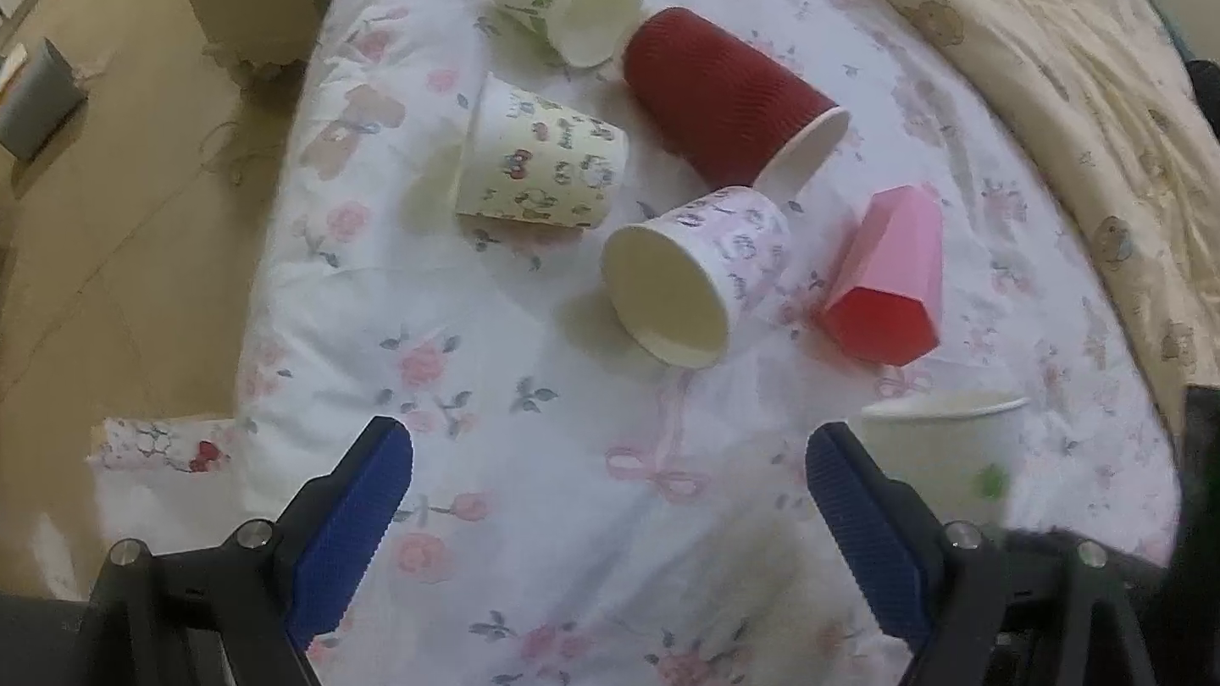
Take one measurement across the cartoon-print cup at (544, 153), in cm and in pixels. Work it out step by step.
Real size ≈ 5.6 cm
Edge pixels: (523, 223), (560, 105)
Size in pixels = √((560 − 523)² + (223 − 105)²) = 124 px
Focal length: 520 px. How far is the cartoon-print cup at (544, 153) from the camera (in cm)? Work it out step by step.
Depth = focal length × real size / size in pixels = 520 × 5.6 / 124 = 23.5 cm
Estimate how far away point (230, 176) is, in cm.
73.3
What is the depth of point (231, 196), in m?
0.72
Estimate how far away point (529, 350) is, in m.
0.24
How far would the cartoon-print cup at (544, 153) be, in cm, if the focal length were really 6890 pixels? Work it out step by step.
Depth = focal length × real size / size in pixels = 6890 × 5.6 / 124 = 311.2 cm
